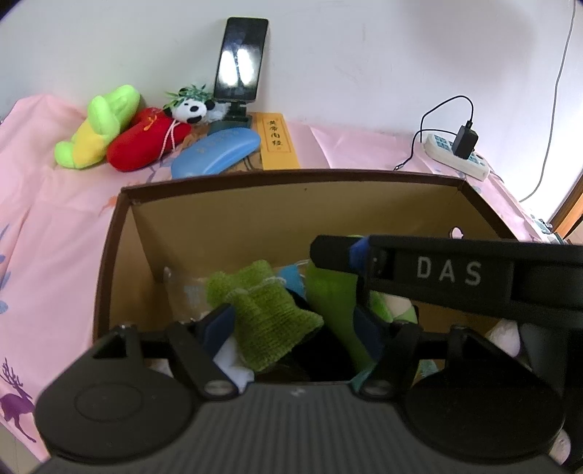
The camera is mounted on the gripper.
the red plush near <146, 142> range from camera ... 13 in
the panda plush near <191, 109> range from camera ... 14 in
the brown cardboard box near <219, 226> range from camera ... 8 in
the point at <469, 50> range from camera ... 16 in
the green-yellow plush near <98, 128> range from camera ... 11 in
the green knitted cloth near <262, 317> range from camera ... 6 in
